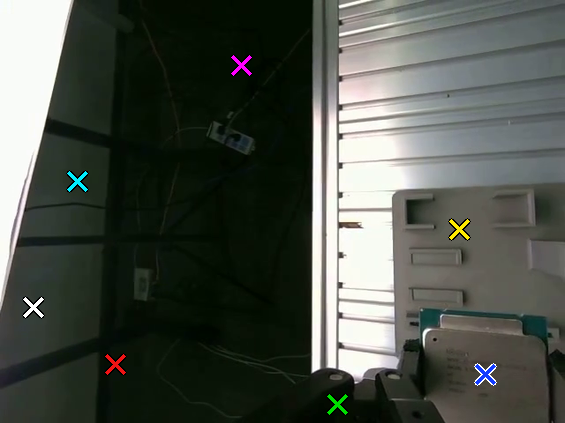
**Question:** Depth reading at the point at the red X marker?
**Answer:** The distance from the camera to the point at the red X marker is 1.54 meters.

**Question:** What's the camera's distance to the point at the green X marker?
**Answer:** In camera coordinates, the point at the green X marker has a depth of 0.11 meters.

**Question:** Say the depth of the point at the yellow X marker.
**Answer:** The point at the yellow X marker appears at a camera distance of 0.34 meters.

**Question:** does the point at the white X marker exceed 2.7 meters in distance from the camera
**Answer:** No.

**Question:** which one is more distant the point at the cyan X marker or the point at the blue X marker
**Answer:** Between the point at the cyan X marker and the point at the blue X marker, the more distant from the lens is the point at the cyan X marker.

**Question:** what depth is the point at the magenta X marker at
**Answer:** The point at the magenta X marker is at a depth of 1.42 meters.

